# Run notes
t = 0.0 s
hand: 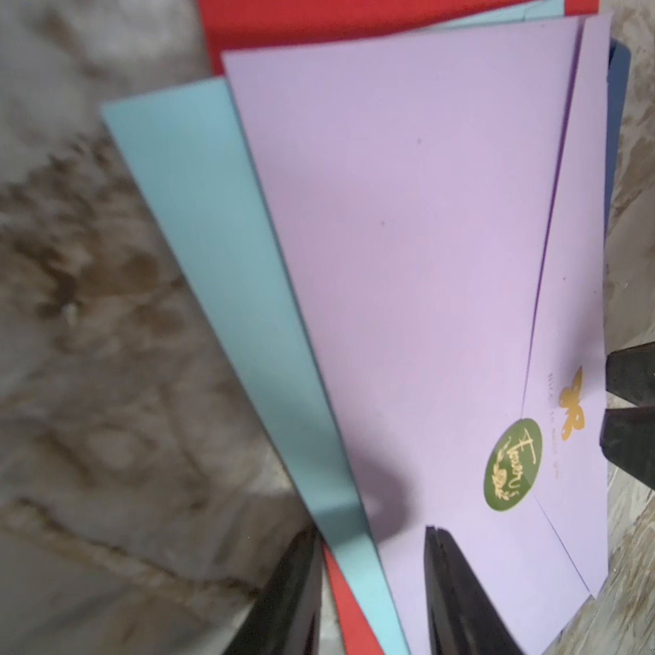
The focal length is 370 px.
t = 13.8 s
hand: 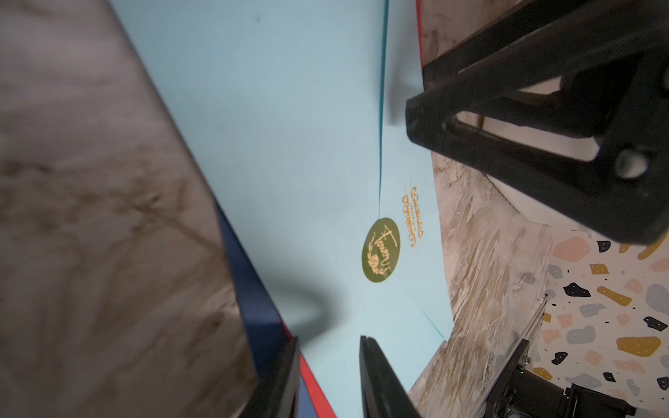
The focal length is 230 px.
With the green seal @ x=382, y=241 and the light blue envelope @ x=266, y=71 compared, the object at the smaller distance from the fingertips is the green seal.
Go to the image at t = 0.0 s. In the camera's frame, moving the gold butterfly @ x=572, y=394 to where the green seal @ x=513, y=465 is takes 2.7 cm to the left, 2.1 cm down and 1.2 cm back.
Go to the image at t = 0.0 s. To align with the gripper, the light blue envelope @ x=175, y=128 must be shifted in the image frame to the right.
